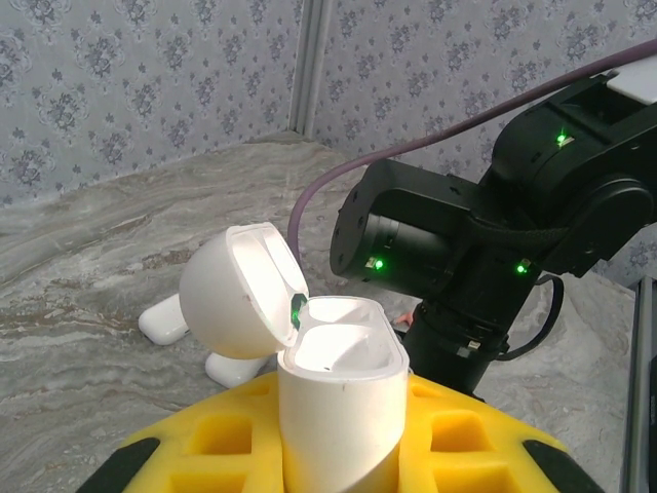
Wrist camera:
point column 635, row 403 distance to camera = 43.0 cm
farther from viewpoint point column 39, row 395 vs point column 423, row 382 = Point column 39, row 395
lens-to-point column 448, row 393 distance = 7.6 cm
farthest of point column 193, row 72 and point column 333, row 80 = Point column 333, row 80
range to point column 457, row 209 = 21.0 cm
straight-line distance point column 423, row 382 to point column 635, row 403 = 48.7 cm
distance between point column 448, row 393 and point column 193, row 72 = 70.6 cm
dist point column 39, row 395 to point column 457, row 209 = 35.1 cm
